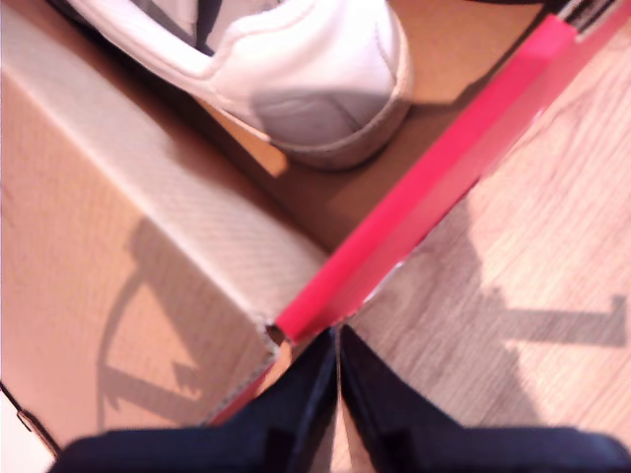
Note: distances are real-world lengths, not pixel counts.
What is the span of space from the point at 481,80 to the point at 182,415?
17.3 cm

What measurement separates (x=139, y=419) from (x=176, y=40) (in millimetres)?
122

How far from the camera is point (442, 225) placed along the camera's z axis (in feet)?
0.640

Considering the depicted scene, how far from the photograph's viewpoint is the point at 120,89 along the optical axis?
162mm

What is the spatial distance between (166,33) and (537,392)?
0.627 feet

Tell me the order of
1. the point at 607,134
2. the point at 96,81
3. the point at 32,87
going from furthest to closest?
the point at 607,134 → the point at 96,81 → the point at 32,87

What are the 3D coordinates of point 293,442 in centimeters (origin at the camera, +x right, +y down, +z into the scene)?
(-0.5, 3.2, 7.1)

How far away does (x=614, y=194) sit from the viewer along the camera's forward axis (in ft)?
0.582

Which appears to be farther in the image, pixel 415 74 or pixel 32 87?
pixel 415 74

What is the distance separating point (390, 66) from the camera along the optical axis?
0.490ft

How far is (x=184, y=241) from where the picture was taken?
0.341 feet

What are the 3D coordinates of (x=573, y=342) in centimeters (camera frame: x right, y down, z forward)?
(9.9, 3.9, 18.0)

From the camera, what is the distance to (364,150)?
0.603ft

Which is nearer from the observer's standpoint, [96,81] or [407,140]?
[96,81]

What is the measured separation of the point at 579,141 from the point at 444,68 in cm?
6.4

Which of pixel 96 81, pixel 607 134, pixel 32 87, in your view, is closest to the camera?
pixel 32 87

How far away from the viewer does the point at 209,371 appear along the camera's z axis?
0.113m

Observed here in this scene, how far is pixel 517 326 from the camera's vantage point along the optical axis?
18.6 centimetres

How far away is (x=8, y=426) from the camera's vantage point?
0.233 m

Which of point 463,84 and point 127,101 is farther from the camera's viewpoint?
point 463,84

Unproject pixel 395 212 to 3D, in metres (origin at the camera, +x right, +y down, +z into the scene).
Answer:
(0.013, -0.006, 0.084)

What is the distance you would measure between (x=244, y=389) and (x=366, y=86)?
10.0cm

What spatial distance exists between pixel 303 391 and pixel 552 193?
0.143m
